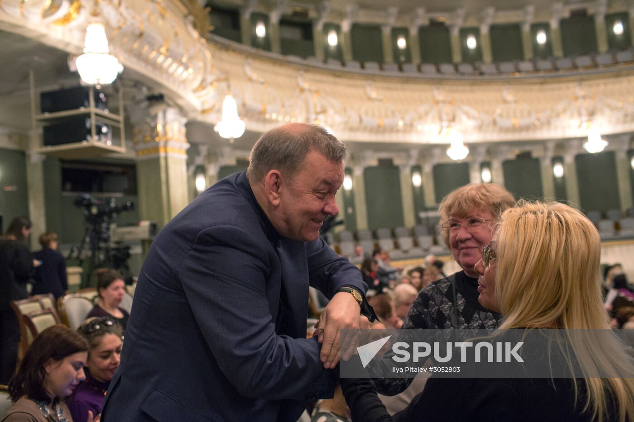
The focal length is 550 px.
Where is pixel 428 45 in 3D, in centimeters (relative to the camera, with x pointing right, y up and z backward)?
(368, 547, -1830)

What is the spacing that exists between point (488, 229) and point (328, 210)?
36.4 inches

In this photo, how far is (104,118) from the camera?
22.6 ft

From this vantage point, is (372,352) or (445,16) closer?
(372,352)

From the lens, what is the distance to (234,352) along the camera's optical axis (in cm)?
126

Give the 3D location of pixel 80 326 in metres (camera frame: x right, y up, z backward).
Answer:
(-1.35, -0.66, -3.15)

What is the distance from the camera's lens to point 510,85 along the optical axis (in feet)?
52.9

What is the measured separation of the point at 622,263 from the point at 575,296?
48.7ft

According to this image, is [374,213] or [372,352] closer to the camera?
[372,352]

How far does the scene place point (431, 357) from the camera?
1481mm

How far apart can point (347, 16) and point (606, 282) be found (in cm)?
1166

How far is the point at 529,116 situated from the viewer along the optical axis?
15969 mm

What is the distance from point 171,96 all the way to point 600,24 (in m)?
16.1

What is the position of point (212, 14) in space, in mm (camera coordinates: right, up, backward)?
(-2802, 5287, -14828)

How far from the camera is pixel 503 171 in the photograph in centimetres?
1781

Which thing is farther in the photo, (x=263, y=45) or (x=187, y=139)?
(x=263, y=45)

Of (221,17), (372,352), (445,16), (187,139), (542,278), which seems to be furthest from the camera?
(445,16)

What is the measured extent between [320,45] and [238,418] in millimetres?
16251

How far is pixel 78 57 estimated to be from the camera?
4754 millimetres

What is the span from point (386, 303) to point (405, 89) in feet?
39.3

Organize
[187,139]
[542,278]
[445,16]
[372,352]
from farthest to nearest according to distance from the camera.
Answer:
[445,16] > [187,139] > [372,352] > [542,278]

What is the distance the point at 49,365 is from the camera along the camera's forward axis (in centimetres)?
240

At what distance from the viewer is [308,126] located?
4.83 ft
